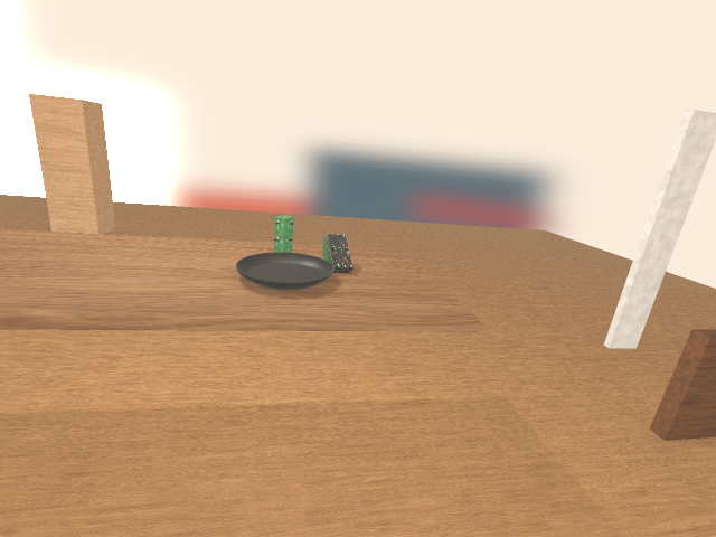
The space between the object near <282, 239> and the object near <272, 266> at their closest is 0.051 metres.
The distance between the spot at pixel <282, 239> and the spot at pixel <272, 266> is 0.132 metres.
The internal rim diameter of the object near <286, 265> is 0.255 metres.
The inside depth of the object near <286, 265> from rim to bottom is 0.026 metres.
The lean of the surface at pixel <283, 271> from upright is 90°.
